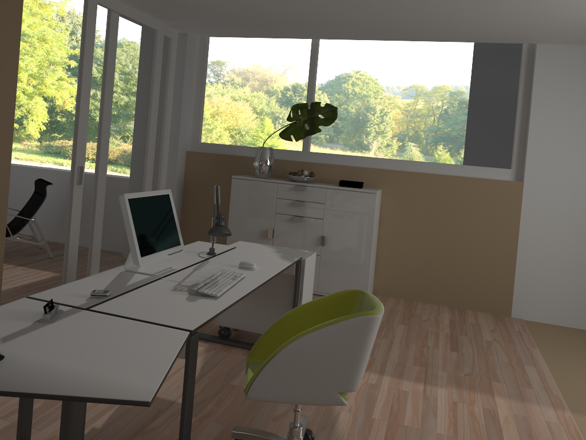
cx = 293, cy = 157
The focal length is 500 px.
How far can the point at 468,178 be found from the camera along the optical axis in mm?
4960

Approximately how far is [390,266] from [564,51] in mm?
2656

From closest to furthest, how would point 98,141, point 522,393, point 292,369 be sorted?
point 292,369 → point 522,393 → point 98,141

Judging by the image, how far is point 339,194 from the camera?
495 centimetres

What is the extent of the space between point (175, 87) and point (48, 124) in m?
8.11

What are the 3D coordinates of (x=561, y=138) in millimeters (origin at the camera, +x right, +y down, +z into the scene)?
(2517, -175, 4728)

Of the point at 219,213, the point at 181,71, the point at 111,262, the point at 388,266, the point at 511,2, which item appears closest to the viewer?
the point at 219,213

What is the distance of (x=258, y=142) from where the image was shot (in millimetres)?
5715

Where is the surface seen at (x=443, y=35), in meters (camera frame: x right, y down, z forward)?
(1.44, -1.16, 4.80)

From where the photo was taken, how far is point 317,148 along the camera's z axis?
18.1 ft

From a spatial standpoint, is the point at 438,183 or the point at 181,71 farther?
the point at 181,71

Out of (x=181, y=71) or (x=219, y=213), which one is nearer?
(x=219, y=213)

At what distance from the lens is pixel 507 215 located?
486 cm

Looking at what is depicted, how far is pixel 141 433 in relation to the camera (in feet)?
7.98

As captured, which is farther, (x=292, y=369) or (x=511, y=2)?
(x=511, y=2)

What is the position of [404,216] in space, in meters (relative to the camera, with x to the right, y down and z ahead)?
(1.14, 0.60, 5.14)

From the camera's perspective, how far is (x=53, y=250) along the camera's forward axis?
5.94 metres

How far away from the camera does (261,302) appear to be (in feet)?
11.7

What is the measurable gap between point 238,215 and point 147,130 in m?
1.29

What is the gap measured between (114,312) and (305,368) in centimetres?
82

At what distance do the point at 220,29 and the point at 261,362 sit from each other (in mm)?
3869

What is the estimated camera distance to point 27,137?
12.2 m

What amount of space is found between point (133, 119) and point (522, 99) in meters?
3.82
